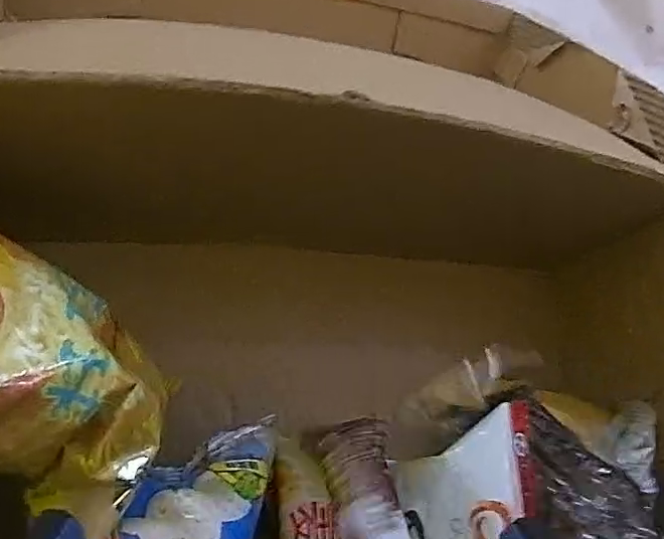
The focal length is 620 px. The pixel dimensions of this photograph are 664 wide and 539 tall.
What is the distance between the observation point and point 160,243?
234 mm

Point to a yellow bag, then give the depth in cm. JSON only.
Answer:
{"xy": [13, 368], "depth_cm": 12.1}

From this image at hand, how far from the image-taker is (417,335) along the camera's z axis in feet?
0.85

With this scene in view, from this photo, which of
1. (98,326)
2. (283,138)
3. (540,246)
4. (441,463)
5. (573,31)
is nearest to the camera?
(98,326)

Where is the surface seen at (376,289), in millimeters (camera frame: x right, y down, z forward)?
(19, 8, 261)

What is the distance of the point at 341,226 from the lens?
23.8 centimetres

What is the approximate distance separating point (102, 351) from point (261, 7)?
0.762ft

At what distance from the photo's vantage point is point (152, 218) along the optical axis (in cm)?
21.4

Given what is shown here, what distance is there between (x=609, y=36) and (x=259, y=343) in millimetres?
542

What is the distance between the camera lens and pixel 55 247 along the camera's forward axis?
219 mm

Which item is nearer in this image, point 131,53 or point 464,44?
point 131,53

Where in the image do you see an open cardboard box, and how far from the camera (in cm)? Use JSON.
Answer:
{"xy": [286, 196], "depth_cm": 21.0}

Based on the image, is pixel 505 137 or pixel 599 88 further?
pixel 599 88

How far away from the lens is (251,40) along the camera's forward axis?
228 mm

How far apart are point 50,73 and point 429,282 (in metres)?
0.18

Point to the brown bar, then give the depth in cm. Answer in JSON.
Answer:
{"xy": [367, 518], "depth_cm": 17.9}

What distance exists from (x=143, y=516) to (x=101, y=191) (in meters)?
0.10

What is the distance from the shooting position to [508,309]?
28.3cm

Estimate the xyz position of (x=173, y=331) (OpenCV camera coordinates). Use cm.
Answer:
(-5.9, 2.2, 22.5)

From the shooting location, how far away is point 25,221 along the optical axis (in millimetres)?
199
